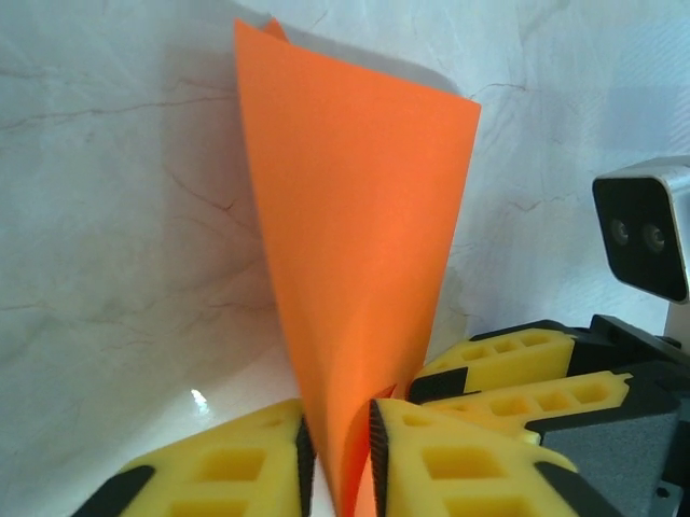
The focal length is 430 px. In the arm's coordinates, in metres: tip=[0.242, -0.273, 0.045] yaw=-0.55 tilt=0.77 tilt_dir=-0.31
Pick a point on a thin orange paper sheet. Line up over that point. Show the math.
Thin orange paper sheet: at (360, 151)
Spot straight below the gripper: (322, 406)
Gap right in the picture ~ 0.029 m
Gap up in the picture ~ 0.056 m
Picture right, in the arm's axes = (cos(yaw), sin(yaw)) = (cos(-0.55), sin(-0.55)) = (0.853, -0.523)
Picture up, in the arm's axes = (-sin(yaw), cos(yaw)) = (0.523, 0.853)
Move = gap right * picture right + gap up * picture up = 0.029 * (0.853, -0.523) + 0.056 * (0.523, 0.853) = (0.054, 0.033) m
New position = tip + move = (0.242, -0.273) + (0.054, 0.033) = (0.296, -0.240) m
Distance to move = sqrt(0.054**2 + 0.033**2) = 0.063 m
Lined up already (within 0.02 m)? 0.063 >= 0.02, so no
